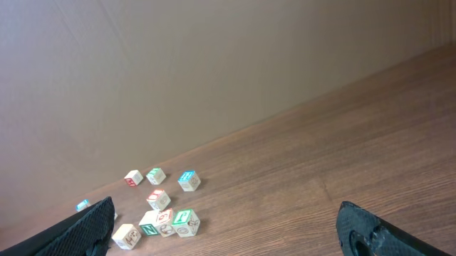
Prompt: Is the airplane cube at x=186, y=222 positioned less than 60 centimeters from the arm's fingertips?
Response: Yes

